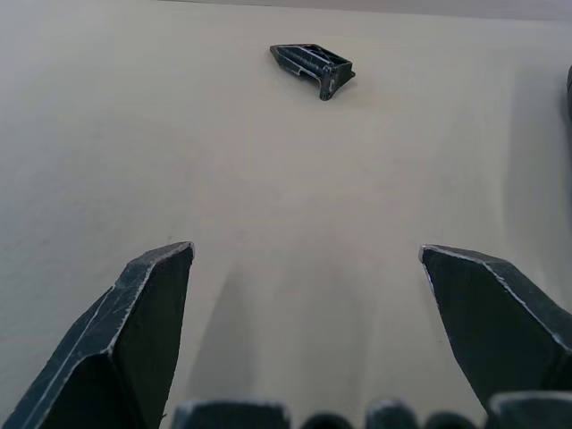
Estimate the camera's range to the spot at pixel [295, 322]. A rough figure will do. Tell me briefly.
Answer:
0.11 m or so.
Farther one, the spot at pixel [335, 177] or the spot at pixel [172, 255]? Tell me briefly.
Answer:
Looks like the spot at pixel [335, 177].
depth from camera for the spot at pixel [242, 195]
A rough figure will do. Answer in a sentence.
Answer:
The spot at pixel [242, 195] sits about 0.15 m away.
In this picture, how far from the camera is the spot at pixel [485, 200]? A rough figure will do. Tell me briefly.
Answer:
Depth: 0.15 m.
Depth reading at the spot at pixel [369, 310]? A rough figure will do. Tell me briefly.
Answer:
0.11 m.
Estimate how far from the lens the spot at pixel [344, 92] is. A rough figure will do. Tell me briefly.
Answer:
0.21 m, roughly.
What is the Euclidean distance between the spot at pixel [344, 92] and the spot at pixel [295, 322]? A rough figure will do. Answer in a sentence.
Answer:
That's roughly 0.15 m.
